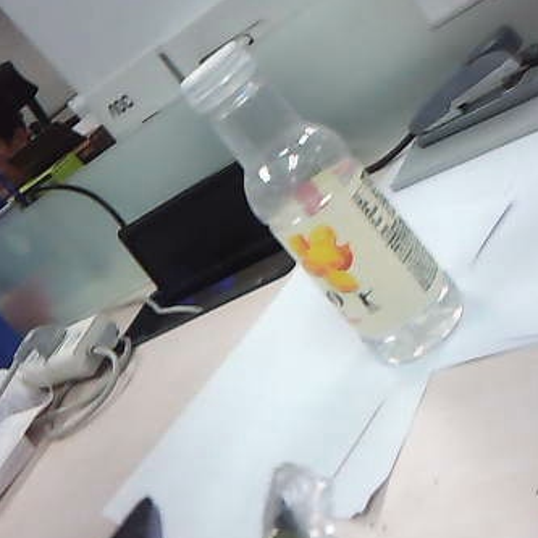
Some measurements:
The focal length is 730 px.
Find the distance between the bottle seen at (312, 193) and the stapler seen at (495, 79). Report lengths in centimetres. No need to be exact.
It's about 29 cm.
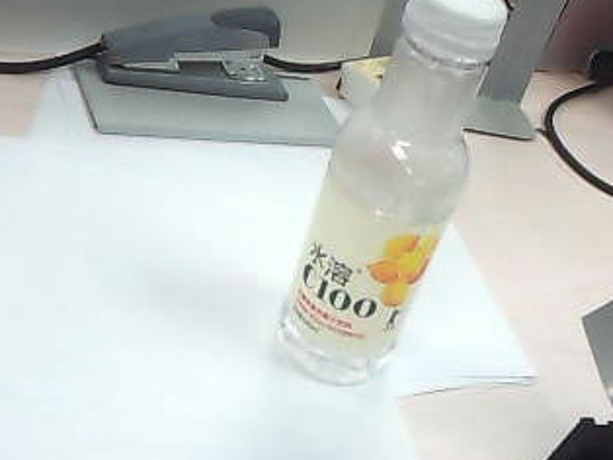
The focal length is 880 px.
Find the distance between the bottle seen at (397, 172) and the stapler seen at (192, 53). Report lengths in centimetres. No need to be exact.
It's about 29 cm.
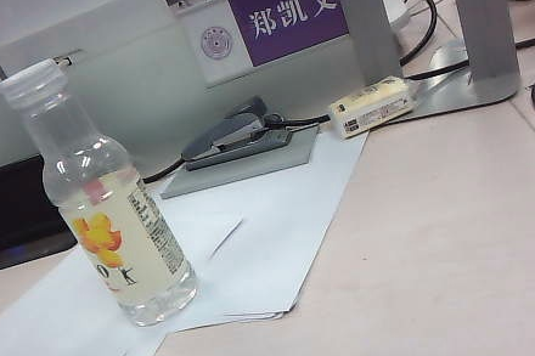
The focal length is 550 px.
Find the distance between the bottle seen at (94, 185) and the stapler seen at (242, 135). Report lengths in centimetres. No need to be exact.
It's about 29 cm.
